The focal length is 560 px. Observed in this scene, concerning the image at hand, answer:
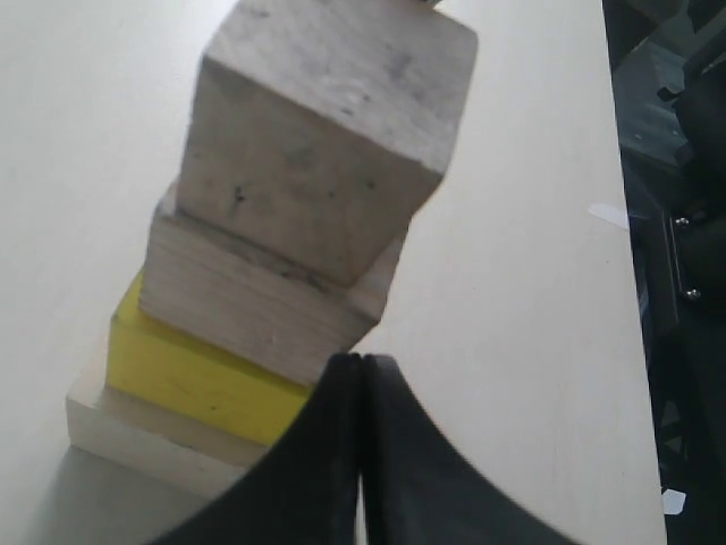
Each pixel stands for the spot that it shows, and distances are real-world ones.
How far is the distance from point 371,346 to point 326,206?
242 mm

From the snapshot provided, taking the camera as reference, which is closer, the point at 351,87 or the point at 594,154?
the point at 351,87

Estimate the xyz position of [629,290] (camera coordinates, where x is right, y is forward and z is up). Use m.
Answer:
(0.210, 0.441, -0.034)

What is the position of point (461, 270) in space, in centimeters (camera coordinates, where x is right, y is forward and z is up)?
(6.9, 38.2, -1.6)

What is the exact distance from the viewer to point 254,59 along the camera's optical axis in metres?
0.079

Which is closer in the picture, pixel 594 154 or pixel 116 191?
pixel 116 191

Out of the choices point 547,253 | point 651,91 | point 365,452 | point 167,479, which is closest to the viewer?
point 365,452

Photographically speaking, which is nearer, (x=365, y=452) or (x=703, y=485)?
(x=365, y=452)

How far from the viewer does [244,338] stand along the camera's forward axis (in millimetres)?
139

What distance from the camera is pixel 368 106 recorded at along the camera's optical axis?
0.275ft

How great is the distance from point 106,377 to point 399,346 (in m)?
0.187

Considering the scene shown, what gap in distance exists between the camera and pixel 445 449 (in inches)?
3.19

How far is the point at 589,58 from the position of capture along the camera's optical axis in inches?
23.39

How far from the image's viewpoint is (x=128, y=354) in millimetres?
157

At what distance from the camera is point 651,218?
1.555 feet

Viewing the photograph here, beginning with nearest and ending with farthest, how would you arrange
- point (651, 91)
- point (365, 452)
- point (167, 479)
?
point (365, 452) < point (167, 479) < point (651, 91)

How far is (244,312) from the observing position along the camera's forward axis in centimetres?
12.8

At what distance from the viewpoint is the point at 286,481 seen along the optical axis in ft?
0.234

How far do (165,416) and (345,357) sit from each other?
105mm

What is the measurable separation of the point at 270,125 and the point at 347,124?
12 millimetres

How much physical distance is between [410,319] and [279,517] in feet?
0.941

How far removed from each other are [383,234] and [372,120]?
0.88 inches

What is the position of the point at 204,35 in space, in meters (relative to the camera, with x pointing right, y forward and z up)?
(-0.108, 0.392, 0.147)
